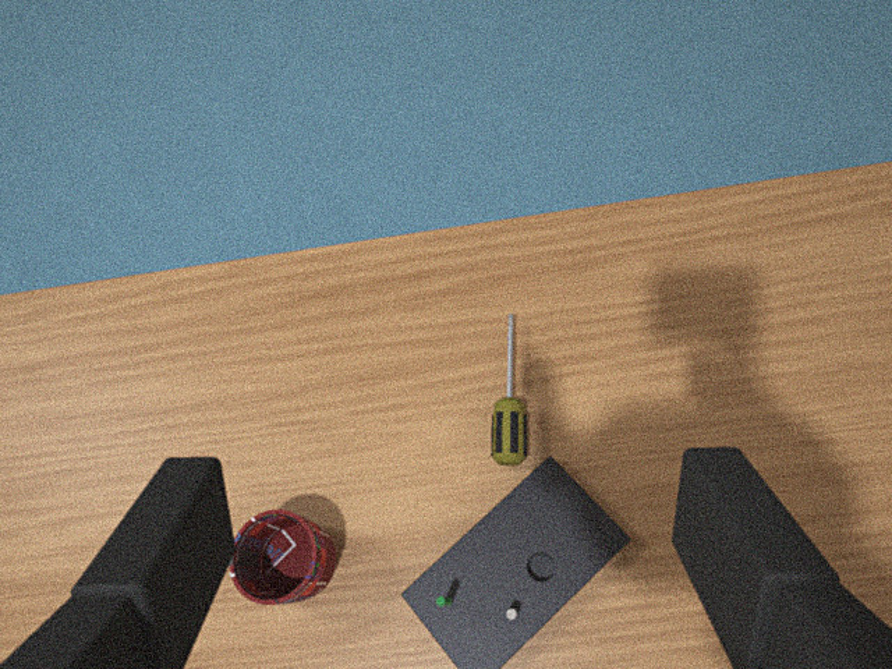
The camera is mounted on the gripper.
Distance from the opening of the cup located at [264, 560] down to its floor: 4.2 centimeters
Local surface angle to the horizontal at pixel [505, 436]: 9°
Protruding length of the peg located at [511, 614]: 1.6 centimeters
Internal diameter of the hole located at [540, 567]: 1.6 centimeters
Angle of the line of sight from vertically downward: 23°
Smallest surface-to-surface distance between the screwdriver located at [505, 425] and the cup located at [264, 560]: 11.1 centimeters
